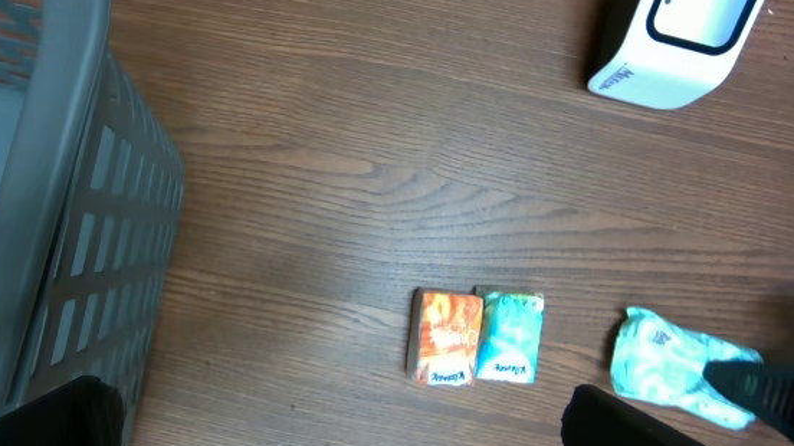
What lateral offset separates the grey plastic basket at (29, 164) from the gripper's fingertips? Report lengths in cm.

8 cm left

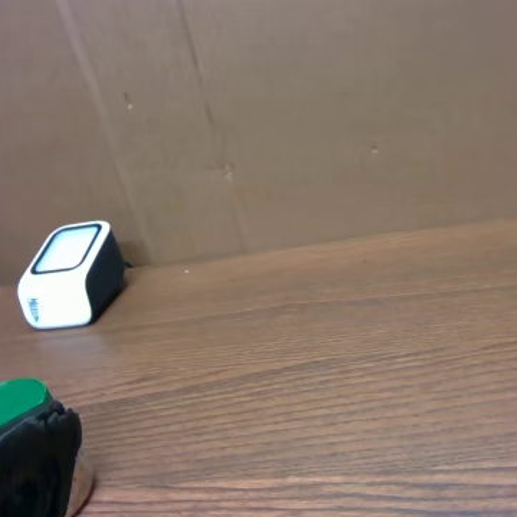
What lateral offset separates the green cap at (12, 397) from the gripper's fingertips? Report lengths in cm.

19 cm left

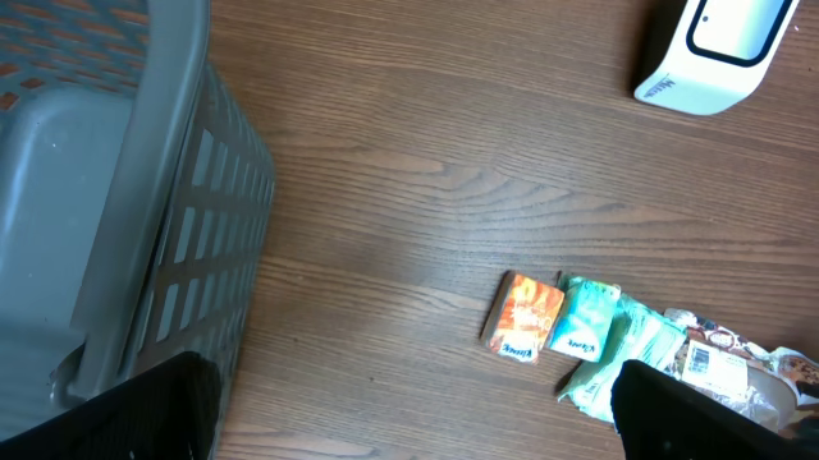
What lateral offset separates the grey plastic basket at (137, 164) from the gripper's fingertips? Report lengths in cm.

8 cm left

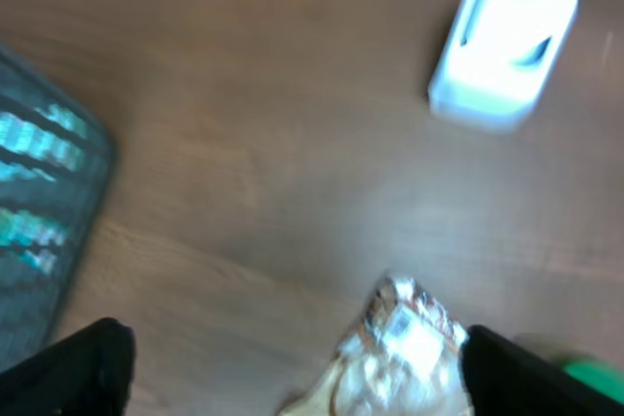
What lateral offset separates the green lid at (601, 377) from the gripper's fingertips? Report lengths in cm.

23 cm right

